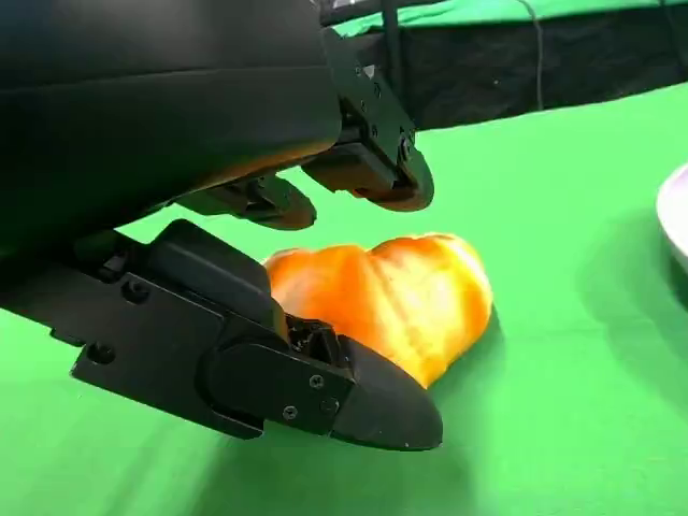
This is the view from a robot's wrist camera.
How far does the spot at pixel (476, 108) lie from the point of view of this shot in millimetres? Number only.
730
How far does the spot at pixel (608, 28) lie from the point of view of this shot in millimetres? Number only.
657
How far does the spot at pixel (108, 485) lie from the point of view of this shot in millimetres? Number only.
149
